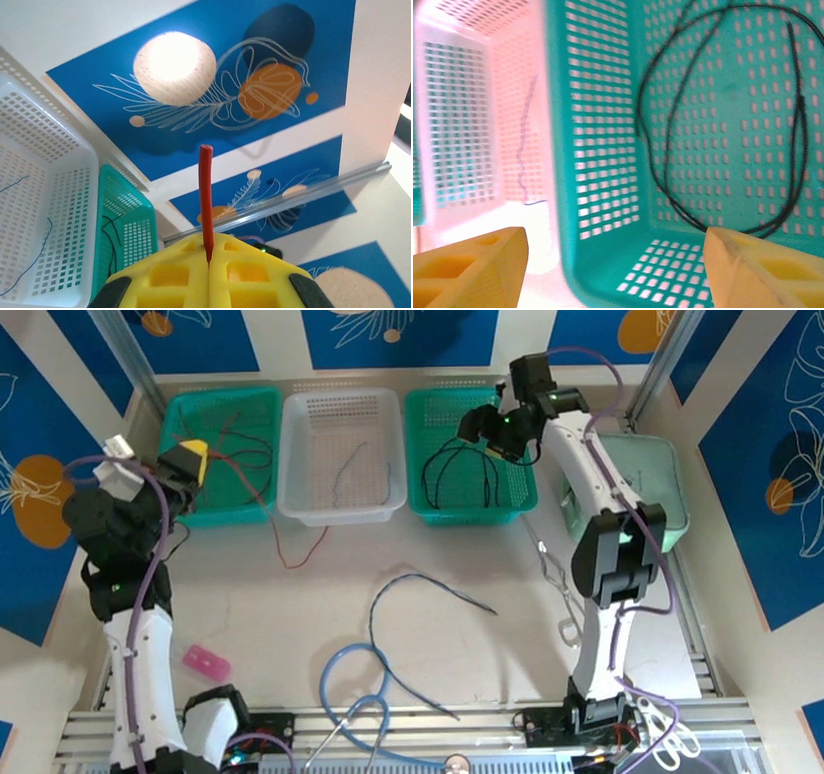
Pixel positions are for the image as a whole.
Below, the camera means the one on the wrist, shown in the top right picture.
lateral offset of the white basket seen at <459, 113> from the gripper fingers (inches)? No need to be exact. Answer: 9 in to the left or so.
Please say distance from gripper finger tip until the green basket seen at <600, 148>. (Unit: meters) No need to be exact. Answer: Looks like 0.18 m.
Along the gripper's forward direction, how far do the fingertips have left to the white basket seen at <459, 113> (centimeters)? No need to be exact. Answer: Something like 33 cm.
